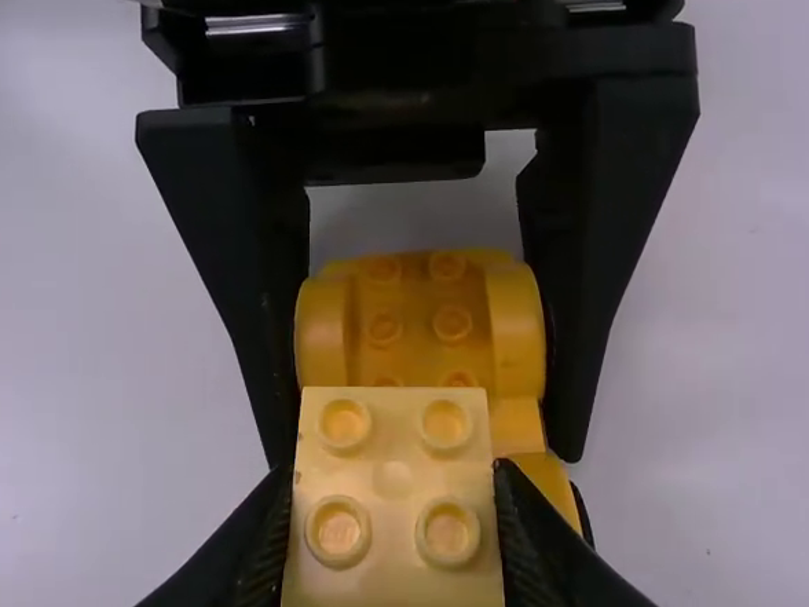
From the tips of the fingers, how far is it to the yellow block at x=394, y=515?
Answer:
1.3 centimeters.
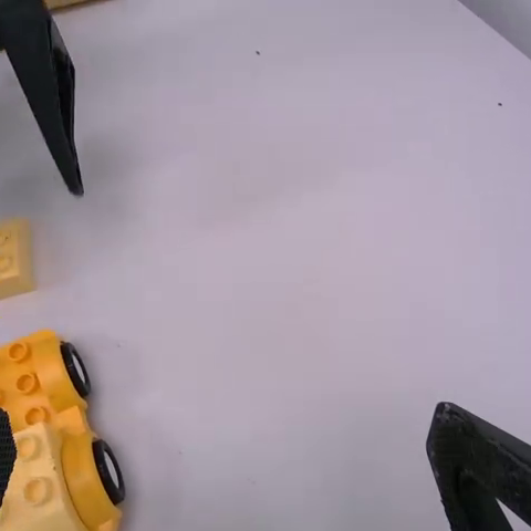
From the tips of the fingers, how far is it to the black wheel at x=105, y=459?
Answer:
10.9 centimeters.
